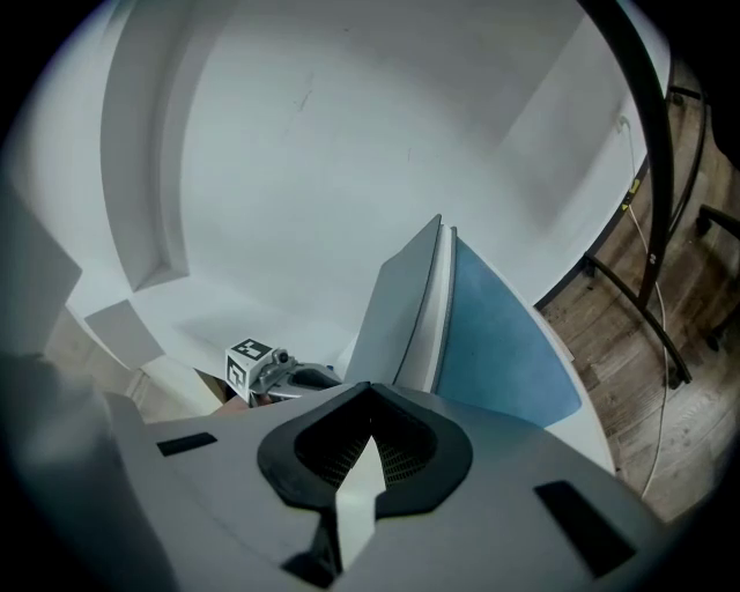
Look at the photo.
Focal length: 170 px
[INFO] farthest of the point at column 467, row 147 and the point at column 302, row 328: point at column 302, row 328
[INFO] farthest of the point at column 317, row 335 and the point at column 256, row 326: point at column 317, row 335
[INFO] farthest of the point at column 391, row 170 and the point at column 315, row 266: point at column 315, row 266
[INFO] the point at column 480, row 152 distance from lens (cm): 27.6
